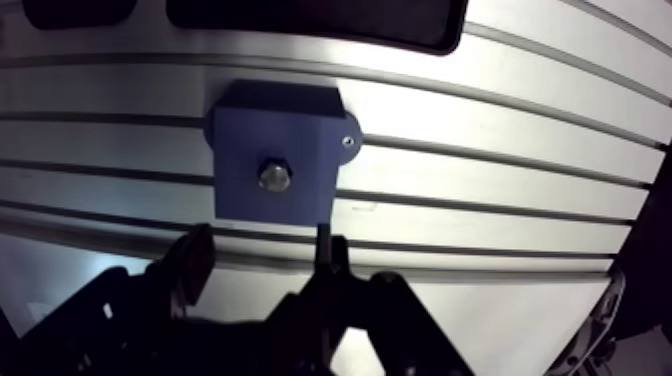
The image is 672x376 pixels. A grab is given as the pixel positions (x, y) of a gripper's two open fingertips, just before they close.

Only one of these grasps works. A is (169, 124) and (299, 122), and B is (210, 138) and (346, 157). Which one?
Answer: B

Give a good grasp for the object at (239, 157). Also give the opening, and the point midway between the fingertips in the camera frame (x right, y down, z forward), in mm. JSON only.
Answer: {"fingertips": [[209, 148], [348, 162]], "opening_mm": 90, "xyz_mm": [-34, -28, 240]}

